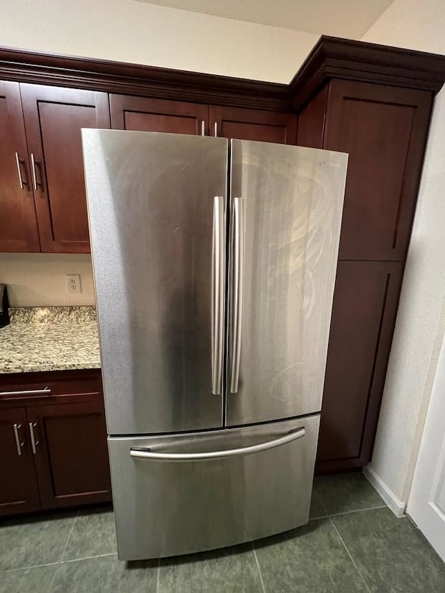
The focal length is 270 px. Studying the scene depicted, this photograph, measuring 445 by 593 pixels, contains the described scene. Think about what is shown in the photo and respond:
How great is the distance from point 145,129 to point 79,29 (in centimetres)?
72

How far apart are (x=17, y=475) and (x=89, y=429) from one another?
0.41 metres

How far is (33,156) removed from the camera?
1.36 metres

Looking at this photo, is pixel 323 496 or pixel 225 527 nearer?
pixel 225 527

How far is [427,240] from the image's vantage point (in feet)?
4.45

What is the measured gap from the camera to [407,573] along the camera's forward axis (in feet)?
4.26

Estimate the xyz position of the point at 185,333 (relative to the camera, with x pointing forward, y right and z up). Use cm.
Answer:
(104, -14, -14)

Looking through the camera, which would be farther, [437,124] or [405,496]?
[405,496]

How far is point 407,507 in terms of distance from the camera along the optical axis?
157 centimetres

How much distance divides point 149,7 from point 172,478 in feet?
8.00

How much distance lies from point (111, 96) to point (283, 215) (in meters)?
1.09

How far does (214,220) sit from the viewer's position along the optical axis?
0.96m

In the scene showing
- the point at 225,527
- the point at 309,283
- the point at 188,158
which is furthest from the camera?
the point at 225,527

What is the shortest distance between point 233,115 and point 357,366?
60.9 inches

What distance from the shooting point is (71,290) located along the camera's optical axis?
1833mm

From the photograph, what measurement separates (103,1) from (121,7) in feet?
0.29

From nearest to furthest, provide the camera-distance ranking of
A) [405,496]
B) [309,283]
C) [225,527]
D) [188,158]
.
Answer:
[188,158] → [309,283] → [225,527] → [405,496]

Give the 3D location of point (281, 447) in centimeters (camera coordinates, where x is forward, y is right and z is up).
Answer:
(126, 27, -69)

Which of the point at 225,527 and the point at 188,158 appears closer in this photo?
the point at 188,158

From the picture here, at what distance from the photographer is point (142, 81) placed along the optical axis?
52.8 inches

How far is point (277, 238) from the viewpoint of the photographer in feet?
3.38

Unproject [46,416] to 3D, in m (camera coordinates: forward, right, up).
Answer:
(1.33, -0.85, -0.58)

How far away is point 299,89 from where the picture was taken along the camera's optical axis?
4.60 ft
